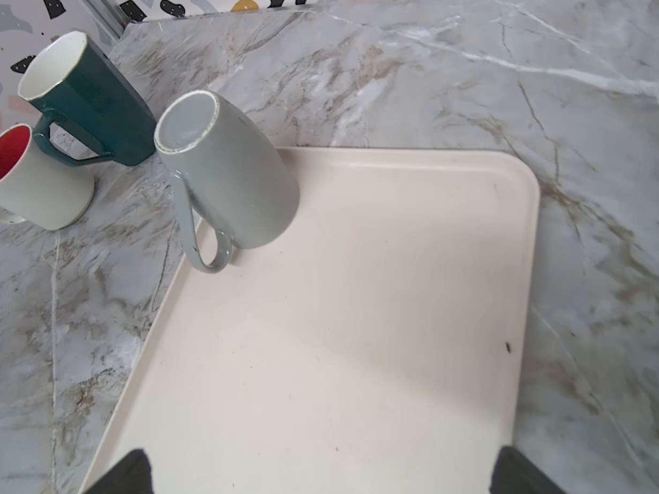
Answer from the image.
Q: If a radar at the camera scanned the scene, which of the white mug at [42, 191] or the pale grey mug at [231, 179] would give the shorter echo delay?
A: The pale grey mug
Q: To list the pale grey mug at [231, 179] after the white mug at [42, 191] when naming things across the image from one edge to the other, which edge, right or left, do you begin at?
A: Left
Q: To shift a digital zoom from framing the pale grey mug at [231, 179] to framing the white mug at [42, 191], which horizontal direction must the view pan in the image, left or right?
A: Left
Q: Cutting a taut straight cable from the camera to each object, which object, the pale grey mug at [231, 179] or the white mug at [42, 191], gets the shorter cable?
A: The pale grey mug
